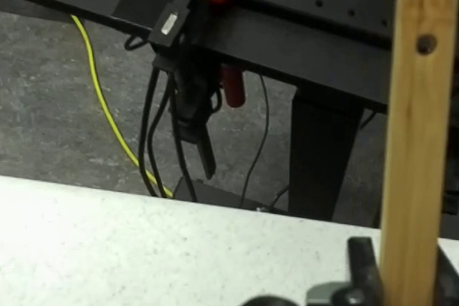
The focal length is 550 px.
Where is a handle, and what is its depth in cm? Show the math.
Position in the image: (417, 126)
Endpoints: (384, 169), (445, 173)
Span in pixels = sqrt((445 - 384)^2 + (173 - 169)^2) = 61 px
Actual span ≈ 1.4 cm
Distance from the camera = focal length * actual span / span in pixels = 550 * 1.4 / 61 = 12.6 cm
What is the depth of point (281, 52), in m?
0.41
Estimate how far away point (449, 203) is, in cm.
42.7
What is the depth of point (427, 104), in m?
0.13
